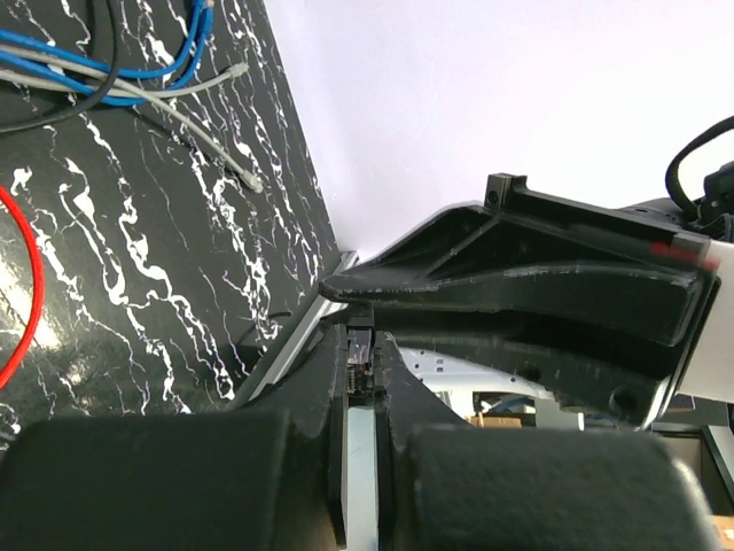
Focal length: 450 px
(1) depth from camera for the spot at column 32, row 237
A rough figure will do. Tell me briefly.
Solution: 30 cm or so.
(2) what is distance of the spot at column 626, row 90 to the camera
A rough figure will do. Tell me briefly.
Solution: It's about 63 cm away.
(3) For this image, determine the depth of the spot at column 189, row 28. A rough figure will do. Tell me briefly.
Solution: Roughly 49 cm.
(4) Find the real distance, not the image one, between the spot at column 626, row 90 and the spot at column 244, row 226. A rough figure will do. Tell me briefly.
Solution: About 57 cm apart.
